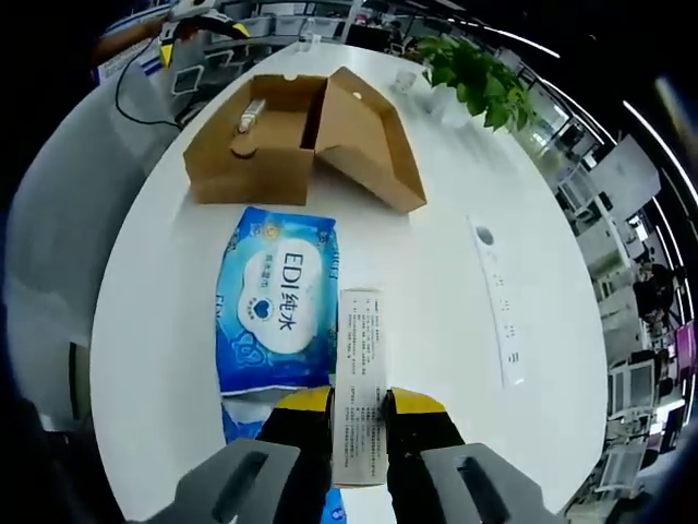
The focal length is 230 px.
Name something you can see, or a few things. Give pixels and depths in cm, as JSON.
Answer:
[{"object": "slim white box", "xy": [360, 378], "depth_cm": 11.3}]

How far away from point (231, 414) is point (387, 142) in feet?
1.52

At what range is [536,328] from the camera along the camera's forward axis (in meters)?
0.32

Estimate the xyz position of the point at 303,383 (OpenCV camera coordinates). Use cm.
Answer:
(-4.5, 8.3, 16.9)

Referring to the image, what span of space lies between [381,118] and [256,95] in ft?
0.89

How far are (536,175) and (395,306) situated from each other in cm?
89.9

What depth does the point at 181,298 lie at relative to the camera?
0.20 metres

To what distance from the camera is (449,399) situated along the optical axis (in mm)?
234

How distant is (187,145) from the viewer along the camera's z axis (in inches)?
10.98

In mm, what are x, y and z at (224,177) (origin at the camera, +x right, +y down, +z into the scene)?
(-157, -119, 215)

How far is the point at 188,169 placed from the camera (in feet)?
0.62

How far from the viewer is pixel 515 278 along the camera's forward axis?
0.35 m

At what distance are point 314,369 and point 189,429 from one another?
158 mm

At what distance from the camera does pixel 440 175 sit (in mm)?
400

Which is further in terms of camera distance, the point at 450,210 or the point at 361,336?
the point at 450,210

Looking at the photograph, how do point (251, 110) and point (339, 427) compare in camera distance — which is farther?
point (251, 110)

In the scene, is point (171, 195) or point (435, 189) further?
point (435, 189)

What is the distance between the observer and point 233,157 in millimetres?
193
